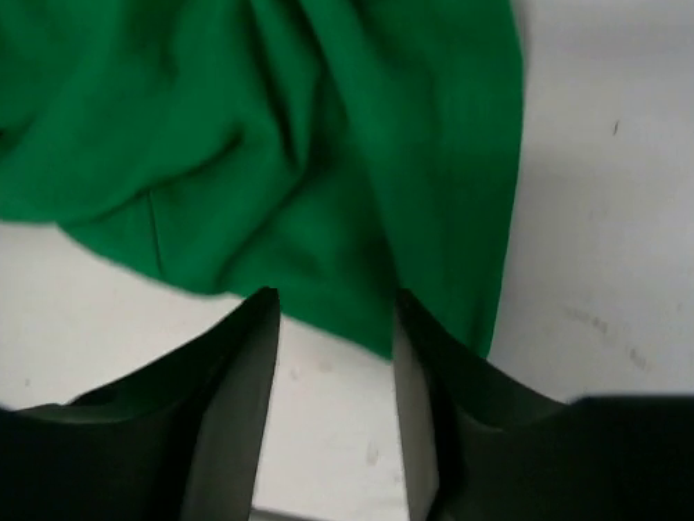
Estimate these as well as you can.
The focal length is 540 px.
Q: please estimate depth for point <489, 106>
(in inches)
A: 5.9in
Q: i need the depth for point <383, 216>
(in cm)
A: 17.0cm
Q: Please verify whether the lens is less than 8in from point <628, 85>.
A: Yes
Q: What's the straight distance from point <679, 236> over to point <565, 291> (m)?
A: 0.038m
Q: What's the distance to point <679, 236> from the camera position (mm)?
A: 159mm
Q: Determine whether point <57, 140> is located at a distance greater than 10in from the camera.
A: No
